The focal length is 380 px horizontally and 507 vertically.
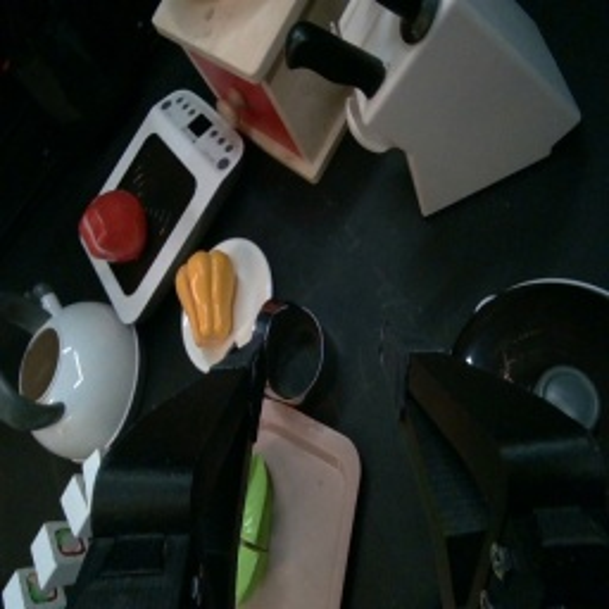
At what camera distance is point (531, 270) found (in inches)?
10.21

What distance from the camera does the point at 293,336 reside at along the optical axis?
0.32 m

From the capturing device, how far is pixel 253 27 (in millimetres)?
268

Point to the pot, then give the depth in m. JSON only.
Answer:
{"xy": [553, 353], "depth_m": 0.231}

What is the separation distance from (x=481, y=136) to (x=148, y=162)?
330 millimetres

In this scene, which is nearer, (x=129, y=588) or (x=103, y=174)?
(x=129, y=588)

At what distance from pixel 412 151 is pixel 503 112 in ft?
0.19

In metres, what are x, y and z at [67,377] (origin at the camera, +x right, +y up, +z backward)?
(-0.212, -0.048, -0.332)

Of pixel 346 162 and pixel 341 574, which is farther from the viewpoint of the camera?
pixel 346 162

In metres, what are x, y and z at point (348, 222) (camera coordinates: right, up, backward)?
(0.040, 0.056, -0.338)

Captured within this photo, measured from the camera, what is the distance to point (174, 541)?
2.75 inches

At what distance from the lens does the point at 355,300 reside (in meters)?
0.32

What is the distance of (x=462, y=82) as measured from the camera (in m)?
0.21

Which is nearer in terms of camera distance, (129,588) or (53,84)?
(129,588)

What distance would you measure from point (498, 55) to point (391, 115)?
2.44 inches

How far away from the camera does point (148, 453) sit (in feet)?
0.25

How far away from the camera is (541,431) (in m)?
0.07

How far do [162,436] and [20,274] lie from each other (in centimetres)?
60.0
